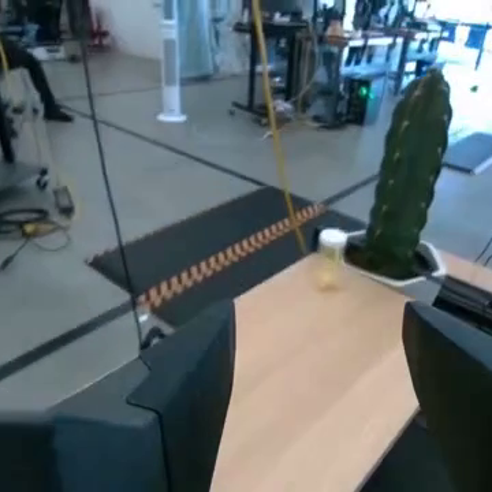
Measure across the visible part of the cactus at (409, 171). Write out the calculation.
True span: about 6.6 cm
Edge pixels: (381, 162), (437, 180)
Span in the image = sqrt((437 - 381)^2 + (180 - 162)^2) = 59 px
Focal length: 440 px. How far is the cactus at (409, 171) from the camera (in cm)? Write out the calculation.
Distance from the camera = focal length * true span / span in the image = 440 * 6.6 / 59 = 49.2 cm
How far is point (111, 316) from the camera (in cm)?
192.4
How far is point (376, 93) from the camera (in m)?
4.90
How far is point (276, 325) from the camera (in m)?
0.41
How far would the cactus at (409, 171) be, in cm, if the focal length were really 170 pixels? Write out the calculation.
Distance from the camera = focal length * true span / span in the image = 170 * 6.6 / 59 = 19.0 cm
